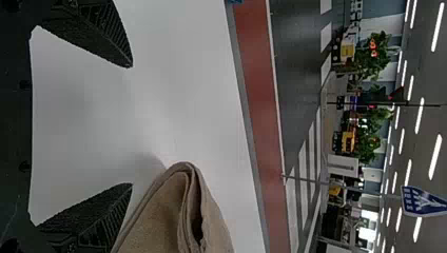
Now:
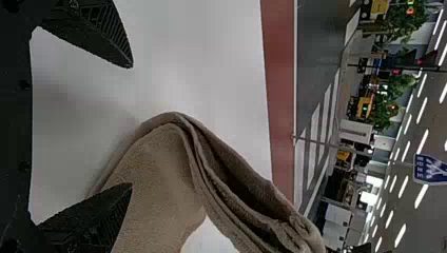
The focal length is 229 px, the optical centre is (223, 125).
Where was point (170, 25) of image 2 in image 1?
[159, 108]
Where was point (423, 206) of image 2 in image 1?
[421, 239]
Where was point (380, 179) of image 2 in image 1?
[375, 213]
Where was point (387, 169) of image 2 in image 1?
[380, 201]
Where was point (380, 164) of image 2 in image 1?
[372, 197]
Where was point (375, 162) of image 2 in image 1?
[368, 195]
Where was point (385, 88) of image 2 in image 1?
[364, 121]
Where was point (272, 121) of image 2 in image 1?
[260, 162]
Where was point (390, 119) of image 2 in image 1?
[374, 151]
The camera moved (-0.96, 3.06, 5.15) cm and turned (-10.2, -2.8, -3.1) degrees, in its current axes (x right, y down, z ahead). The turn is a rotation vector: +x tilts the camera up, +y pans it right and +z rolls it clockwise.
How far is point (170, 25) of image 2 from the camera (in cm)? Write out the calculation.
Same point in image 1: (159, 108)
Lens distortion: small
Without the rotation = (159, 108) rotated by (10.2, 2.8, 3.1) degrees = (171, 63)
Shift in y = 63 - 25 = 38 px
Pixels from centre = 63 - 125 = -62 px
Depth = (focal length × move down - pixels from centre × move ahead) / shift = (229 × 3.06 - (-62) × 5.15) / 38 = (700.74 - (-319.3)) / 38 = 1020.04 / 38 = 26.8 cm
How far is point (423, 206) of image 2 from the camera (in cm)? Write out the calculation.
Same point in image 1: (421, 239)
Lens distortion: small
Without the rotation = (421, 239) rotated by (10.2, 2.8, 3.1) degrees = (420, 206)
Shift in x = 420 - 423 = -3 px, too small to triangulate
Estimated depth ≈ 576.7 cm
